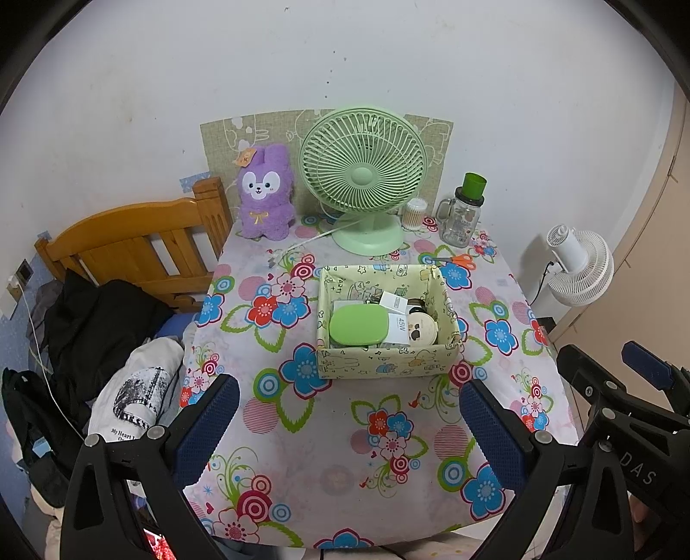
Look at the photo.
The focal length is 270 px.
point [378, 108] vs point [124, 257] nearer	point [378, 108]
range to point [395, 406] (inches)	14.7
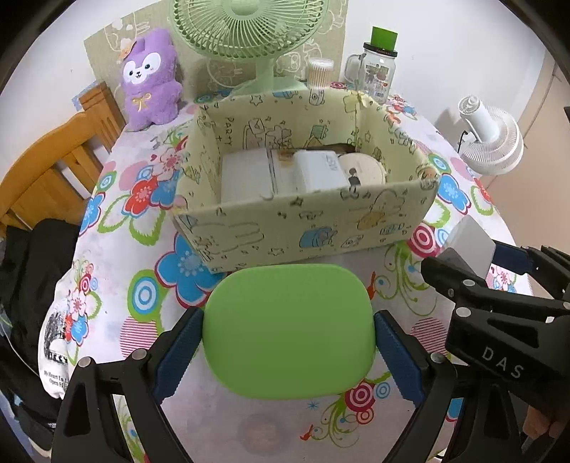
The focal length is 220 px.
point [350, 217] vs point [420, 124] nearer	point [350, 217]
range to point [378, 74] (inches)	12.1
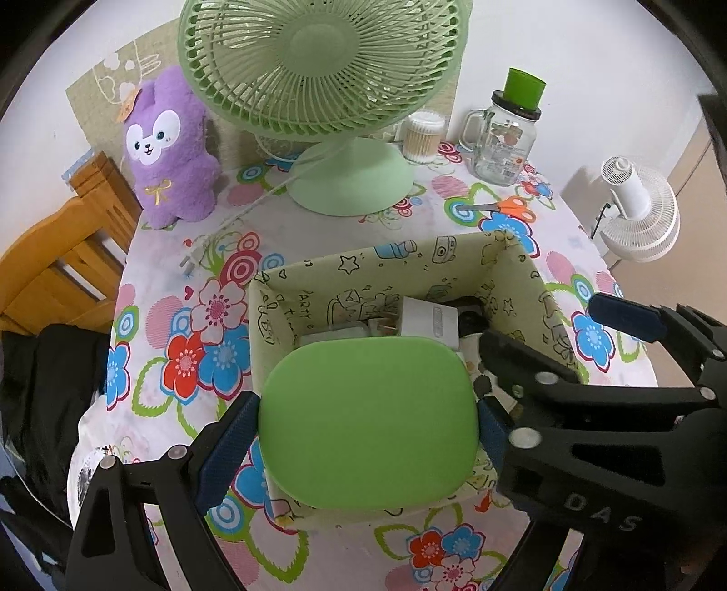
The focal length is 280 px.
point [331, 422] vs point [500, 252] nearer	point [331, 422]
range to point [194, 338] (inches)	9.8
